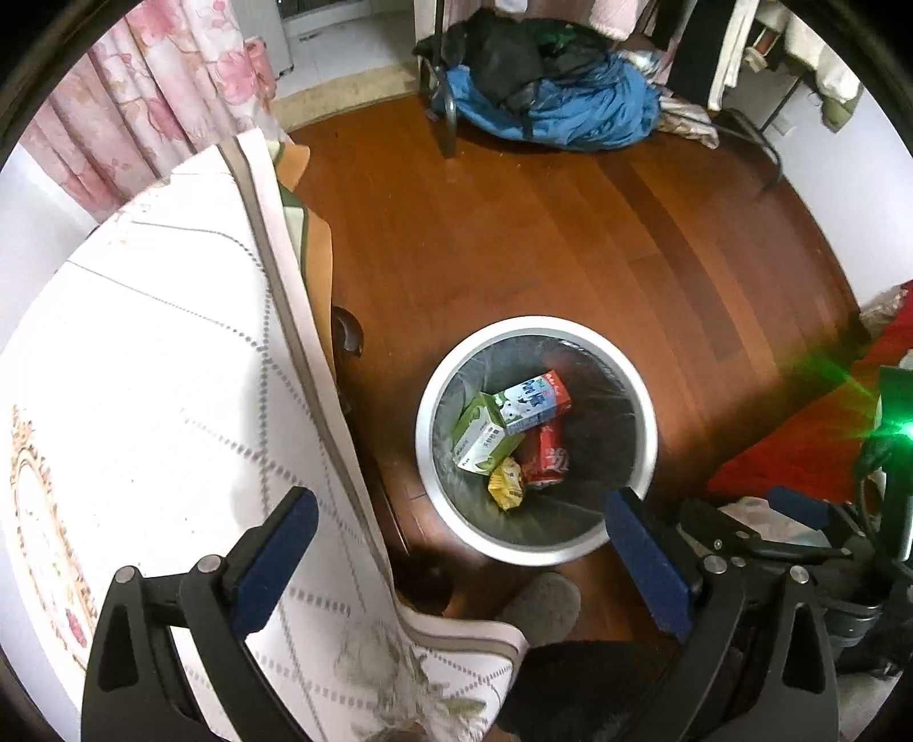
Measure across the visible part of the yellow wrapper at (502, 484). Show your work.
True size ≈ 4.8 cm
Edge pixels: (488, 484), (523, 484)
Size in pixels = 523 - 488 = 35 px
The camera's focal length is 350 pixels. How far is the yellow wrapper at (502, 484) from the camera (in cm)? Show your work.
Depth = focal length · true size / size in pixels = 350 · 4.8 / 35 = 48.0 cm
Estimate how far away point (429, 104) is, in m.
0.782
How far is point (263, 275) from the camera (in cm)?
19.6
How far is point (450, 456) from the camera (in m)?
0.452
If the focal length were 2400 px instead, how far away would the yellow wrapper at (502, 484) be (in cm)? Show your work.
Depth = focal length · true size / size in pixels = 2400 · 4.8 / 35 = 329.1 cm
